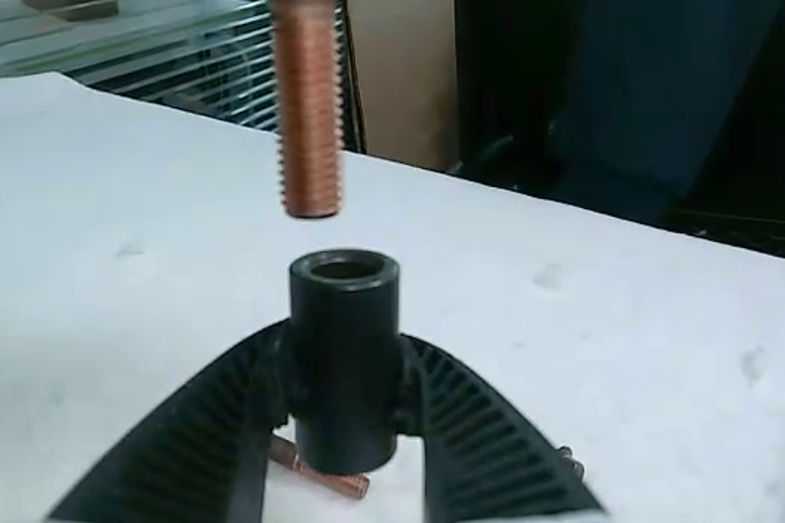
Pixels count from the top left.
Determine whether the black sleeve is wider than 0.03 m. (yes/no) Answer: no
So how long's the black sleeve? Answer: 0.042 m
